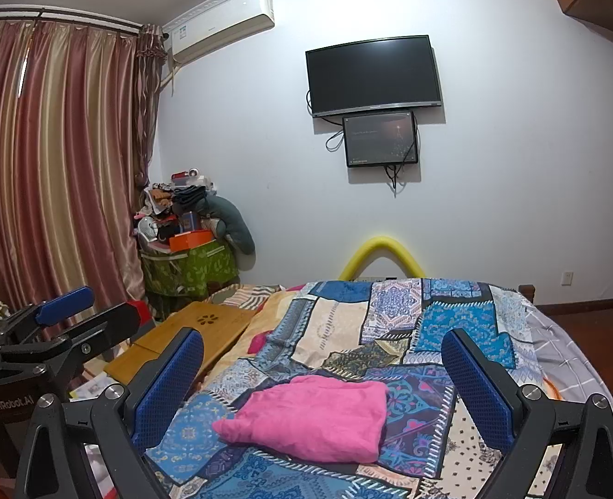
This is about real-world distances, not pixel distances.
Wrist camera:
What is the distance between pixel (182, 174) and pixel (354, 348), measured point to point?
Around 1.60 m
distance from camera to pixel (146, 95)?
Around 1.76 m
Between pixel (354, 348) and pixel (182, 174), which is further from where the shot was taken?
Pixel (182, 174)
